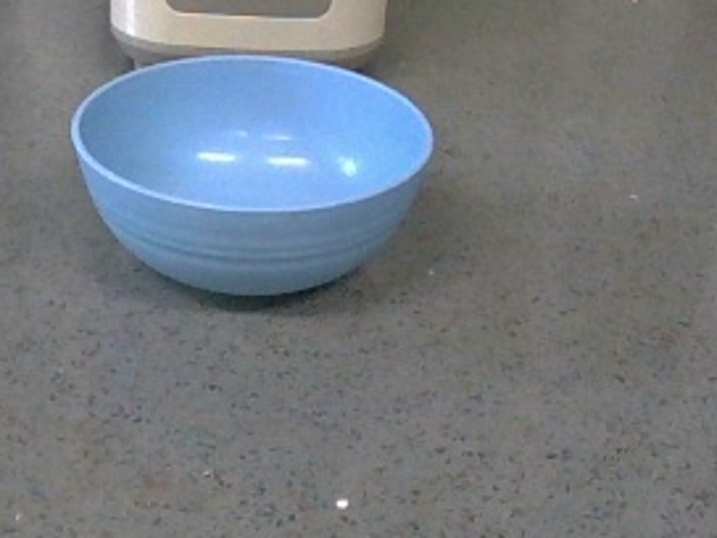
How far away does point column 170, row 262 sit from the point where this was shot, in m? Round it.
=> 0.36
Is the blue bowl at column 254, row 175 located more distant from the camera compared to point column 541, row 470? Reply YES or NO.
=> YES.
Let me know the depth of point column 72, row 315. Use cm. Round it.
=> 38
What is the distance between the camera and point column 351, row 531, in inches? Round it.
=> 12
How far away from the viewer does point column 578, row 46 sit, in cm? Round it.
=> 67
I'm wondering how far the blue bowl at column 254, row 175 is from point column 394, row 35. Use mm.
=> 244
